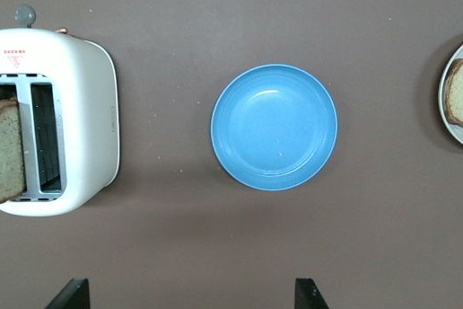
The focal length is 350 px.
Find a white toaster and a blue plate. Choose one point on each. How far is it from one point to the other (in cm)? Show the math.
White toaster: at (60, 75), depth ≈ 39.0 cm
Blue plate: at (275, 123), depth ≈ 55.6 cm
Gap across the image ≈ 27.4 cm
Depth gap = 55.6 - 39.0 = 16.6 cm
Straight-line distance = √(gap across the image² + depth gap²) = √(27.4² + 16.6²) = 32.0 cm
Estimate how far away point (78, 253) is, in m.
0.597
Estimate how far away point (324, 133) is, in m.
0.554
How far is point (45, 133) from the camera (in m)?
0.419
